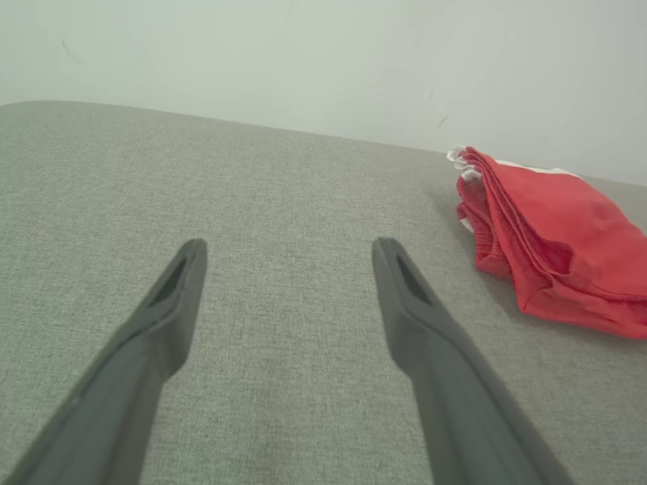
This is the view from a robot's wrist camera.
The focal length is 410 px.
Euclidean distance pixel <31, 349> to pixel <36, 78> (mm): 577
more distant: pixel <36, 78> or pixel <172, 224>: pixel <36, 78>
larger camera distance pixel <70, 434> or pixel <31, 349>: pixel <31, 349>
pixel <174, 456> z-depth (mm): 172
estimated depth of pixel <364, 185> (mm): 375
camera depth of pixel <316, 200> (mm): 334
